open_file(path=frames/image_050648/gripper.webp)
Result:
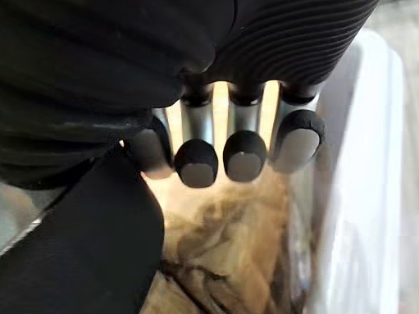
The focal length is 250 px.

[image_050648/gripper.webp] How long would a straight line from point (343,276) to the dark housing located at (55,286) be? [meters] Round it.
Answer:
0.10 meters.
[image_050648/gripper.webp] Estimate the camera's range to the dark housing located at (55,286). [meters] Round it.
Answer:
0.06 meters.
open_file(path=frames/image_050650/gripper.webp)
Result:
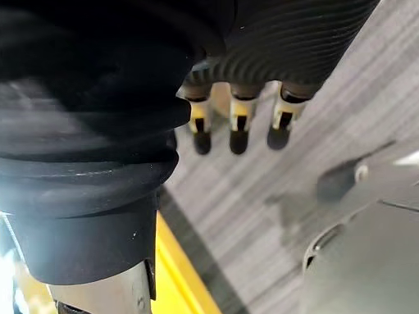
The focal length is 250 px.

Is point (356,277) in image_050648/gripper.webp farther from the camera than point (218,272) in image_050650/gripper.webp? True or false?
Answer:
False.
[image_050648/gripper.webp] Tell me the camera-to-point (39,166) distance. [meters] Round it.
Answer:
0.06 meters.
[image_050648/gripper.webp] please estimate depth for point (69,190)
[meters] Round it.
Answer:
0.07 meters.
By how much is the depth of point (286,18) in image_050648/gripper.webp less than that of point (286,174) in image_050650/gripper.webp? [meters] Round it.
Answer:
0.51 meters.
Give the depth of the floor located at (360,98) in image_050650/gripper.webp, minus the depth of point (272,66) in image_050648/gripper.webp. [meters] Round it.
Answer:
0.45 meters.
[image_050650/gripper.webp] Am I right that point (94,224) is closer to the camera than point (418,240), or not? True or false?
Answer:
True.
